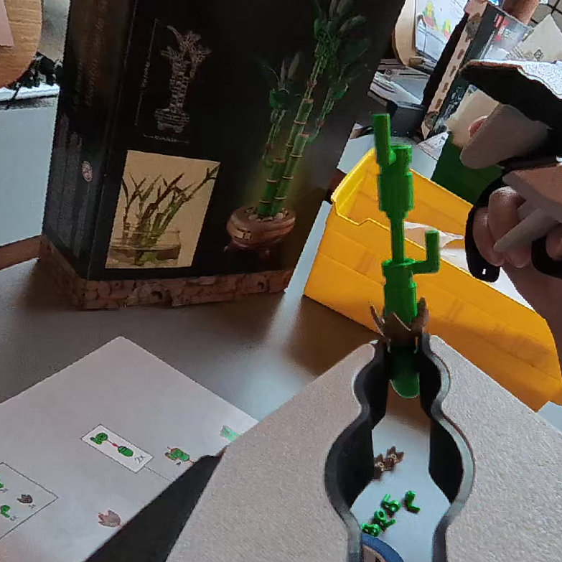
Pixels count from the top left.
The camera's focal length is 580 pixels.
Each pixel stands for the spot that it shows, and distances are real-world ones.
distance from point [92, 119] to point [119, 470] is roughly 20.3 centimetres
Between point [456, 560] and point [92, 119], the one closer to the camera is point [456, 560].
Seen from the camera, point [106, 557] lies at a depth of 7.9 centimetres.
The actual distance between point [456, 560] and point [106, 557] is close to 4.7 centimetres.
